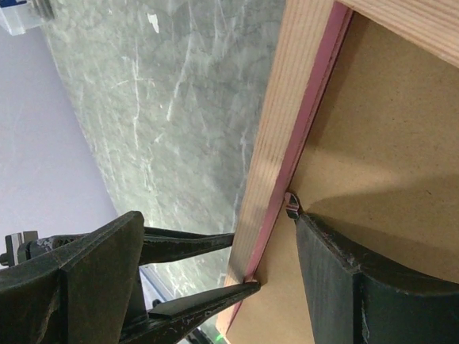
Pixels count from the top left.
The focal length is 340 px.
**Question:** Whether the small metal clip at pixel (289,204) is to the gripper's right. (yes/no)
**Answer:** yes

